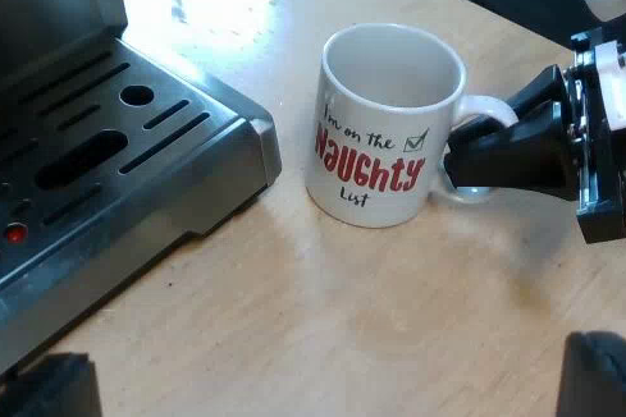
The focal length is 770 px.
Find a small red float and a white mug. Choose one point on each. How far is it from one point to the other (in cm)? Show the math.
Small red float: pixel (16, 233), depth ≈ 36.9 cm
White mug: pixel (387, 131), depth ≈ 40.4 cm
Difference across the image ≈ 18.7 cm
Depth difference = 40.4 − 36.9 = 3.5 cm
Total distance = √(difference across the image² + depth difference²) = √(18.7² + 3.5²) = 19.0 cm
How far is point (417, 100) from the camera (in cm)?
46.8
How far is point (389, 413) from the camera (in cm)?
39.0
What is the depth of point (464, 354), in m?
0.418
